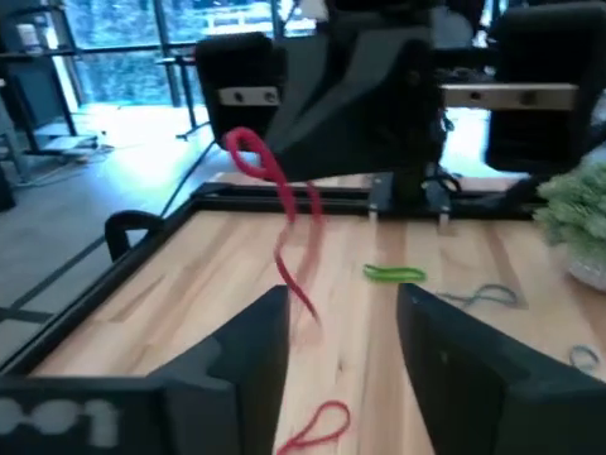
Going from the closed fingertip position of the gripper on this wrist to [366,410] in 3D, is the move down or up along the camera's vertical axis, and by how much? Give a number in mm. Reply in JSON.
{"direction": "down", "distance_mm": 132}

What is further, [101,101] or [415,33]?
[101,101]

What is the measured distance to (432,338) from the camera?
8.2cm

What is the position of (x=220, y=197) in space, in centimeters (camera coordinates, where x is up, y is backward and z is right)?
(5.3, -73.0, -14.6)

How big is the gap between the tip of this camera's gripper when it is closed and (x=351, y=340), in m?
0.319

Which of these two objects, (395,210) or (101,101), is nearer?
(395,210)

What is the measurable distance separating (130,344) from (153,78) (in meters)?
4.375

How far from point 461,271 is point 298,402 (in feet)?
0.899

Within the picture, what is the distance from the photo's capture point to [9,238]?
257.8 centimetres

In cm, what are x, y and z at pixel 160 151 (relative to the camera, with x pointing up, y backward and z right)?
(76.5, -411.6, -142.0)

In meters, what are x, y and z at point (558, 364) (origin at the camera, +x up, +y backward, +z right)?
(-0.022, -0.064, 0.041)

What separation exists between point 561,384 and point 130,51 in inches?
188.94

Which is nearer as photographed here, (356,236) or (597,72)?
(597,72)

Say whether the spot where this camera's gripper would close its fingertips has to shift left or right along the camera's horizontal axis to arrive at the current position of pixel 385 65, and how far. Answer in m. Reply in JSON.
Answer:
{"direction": "right", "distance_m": 0.020}

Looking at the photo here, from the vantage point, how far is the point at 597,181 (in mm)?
402

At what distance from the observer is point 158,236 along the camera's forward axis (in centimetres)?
61.6

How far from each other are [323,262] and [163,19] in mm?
4195

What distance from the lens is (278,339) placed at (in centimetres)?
8.3

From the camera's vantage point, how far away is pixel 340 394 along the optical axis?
353mm

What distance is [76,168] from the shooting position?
376.7cm

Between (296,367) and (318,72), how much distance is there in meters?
0.293

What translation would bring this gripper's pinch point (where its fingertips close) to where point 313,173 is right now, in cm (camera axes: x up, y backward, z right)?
(3.9, -3.6, -0.8)

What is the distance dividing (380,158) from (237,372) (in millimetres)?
127

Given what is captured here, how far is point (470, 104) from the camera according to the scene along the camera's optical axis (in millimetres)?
168

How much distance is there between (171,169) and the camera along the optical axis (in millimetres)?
3575

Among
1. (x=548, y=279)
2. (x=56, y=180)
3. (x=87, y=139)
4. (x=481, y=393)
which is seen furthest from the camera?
(x=87, y=139)

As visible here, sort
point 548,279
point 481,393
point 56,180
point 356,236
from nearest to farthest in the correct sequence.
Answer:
point 481,393, point 548,279, point 356,236, point 56,180
